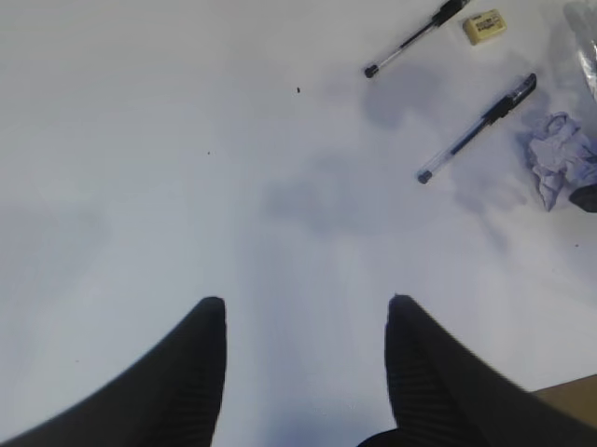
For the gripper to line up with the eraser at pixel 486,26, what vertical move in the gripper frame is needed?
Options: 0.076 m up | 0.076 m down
0.076 m up
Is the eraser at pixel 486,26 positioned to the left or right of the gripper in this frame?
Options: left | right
right
